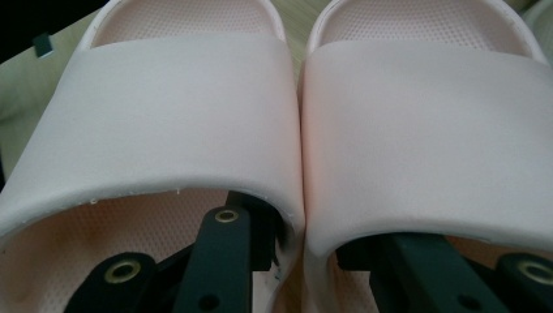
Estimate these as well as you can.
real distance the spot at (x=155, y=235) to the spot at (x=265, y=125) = 9.3 cm.
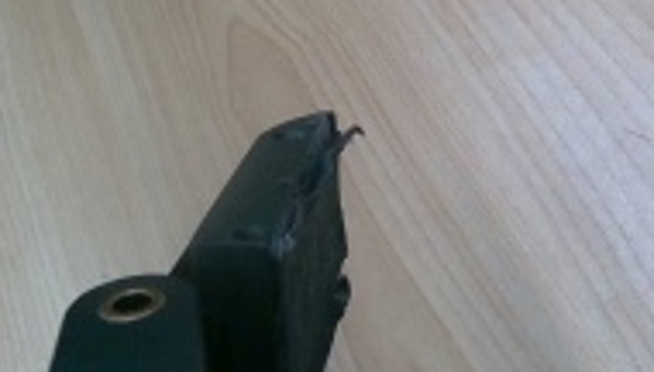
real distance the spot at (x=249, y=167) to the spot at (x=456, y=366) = 10.6 cm.
